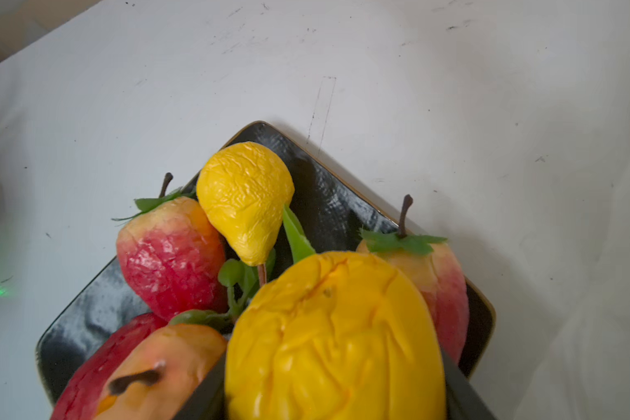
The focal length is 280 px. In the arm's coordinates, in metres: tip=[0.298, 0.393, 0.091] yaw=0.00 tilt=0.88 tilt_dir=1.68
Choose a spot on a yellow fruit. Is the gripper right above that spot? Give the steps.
Yellow fruit: at (334, 368)
Going straight down, the gripper lands at: (330, 347)
Error right in the image ≈ 0.006 m
Error up in the image ≈ 0.000 m
Image right, in the arm's axes = (cos(yaw), sin(yaw)) = (cos(0.00), sin(0.00)) = (1.000, 0.000)
Image up, in the arm's axes = (-sin(yaw), cos(yaw)) = (0.000, 1.000)
Move = error right × image right + error up × image up = 0.006 × (1.000, 0.000) + 0.000 × (0.000, 1.000) = (0.006, 0.000) m
New position = tip + move = (0.298, 0.393) + (0.006, 0.000) = (0.304, 0.393) m
Length of the move = √(0.006² + 0.000²) = 0.006 m
Lined up (within 0.02 m)? 0.006 < 0.02, so yes
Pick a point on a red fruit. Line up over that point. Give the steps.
Red fruit: at (170, 248)
Going straight down, the gripper lands at: (330, 347)
Error right in the image ≈ -0.090 m
Error up in the image ≈ 0.041 m
Image right, in the arm's axes = (cos(yaw), sin(yaw)) = (cos(0.00), sin(0.00)) = (1.000, 0.000)
Image up, in the arm's axes = (-sin(yaw), cos(yaw)) = (0.000, 1.000)
Move = error right × image right + error up × image up = -0.090 × (1.000, 0.000) + 0.041 × (0.000, 1.000) = (-0.090, 0.041) m
New position = tip + move = (0.298, 0.393) + (-0.090, 0.041) = (0.208, 0.434) m
Length of the move = √((-0.090)² + 0.041²) = 0.099 m
Lined up before the move (within 0.02 m)? 0.099 ≥ 0.02, so no
